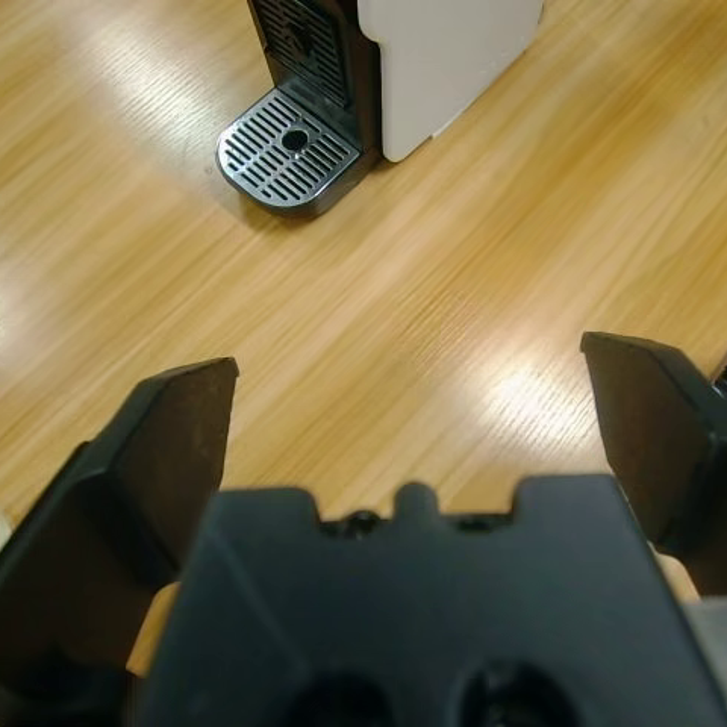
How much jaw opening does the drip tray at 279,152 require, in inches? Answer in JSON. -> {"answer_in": 3}
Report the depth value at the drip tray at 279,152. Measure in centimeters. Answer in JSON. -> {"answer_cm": 31}
